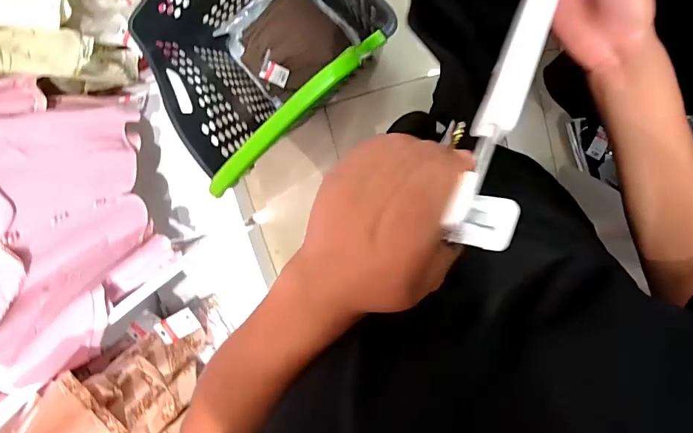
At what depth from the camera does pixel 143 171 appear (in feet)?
4.234

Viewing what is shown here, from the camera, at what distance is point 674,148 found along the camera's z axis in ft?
0.861

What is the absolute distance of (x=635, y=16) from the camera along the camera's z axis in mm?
234

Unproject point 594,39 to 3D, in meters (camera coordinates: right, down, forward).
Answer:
(0.162, -0.125, 0.261)

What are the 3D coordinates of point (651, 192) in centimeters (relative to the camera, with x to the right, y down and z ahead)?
(22.3, -2.1, 28.2)

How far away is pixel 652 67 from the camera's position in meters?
0.246

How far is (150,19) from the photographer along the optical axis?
0.846 metres

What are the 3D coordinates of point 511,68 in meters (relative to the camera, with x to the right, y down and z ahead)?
(0.071, -0.067, 0.186)

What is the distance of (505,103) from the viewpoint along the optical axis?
18.5cm

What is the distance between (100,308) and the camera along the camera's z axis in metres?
0.662

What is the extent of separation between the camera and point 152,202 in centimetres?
130.4

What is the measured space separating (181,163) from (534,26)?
1.271m

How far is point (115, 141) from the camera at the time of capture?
864mm
